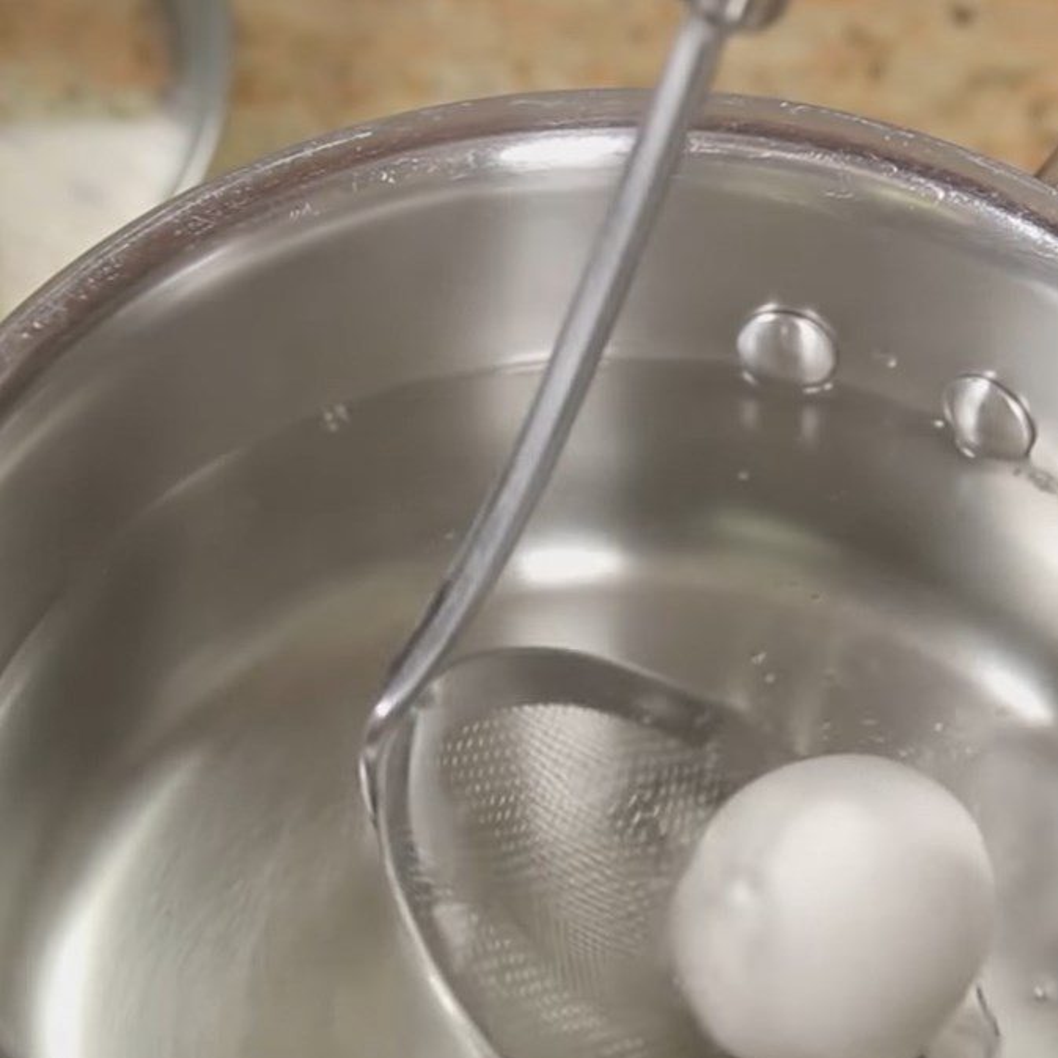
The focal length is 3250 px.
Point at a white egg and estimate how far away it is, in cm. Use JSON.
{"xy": [833, 918], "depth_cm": 43.7}
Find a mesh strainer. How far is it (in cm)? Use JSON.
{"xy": [588, 945], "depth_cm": 47.9}
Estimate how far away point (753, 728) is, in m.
0.511
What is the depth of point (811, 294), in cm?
51.0
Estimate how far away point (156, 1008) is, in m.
0.481
